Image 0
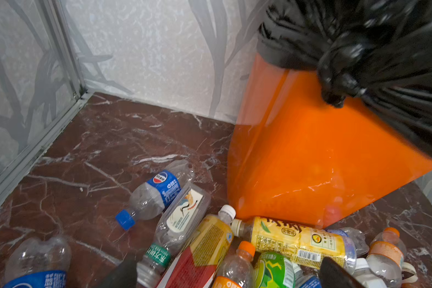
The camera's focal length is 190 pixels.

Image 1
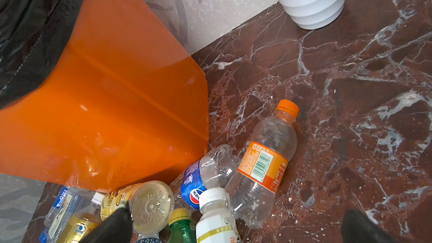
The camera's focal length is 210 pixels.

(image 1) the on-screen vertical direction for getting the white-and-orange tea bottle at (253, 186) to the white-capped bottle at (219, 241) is down
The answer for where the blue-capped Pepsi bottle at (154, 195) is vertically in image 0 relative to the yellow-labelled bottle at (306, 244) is up.
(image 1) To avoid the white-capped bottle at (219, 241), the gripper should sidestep right.
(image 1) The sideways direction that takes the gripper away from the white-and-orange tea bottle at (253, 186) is left.
